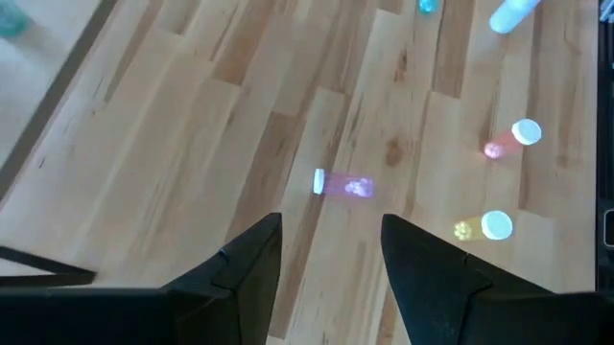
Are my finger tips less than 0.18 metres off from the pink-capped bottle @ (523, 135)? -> No
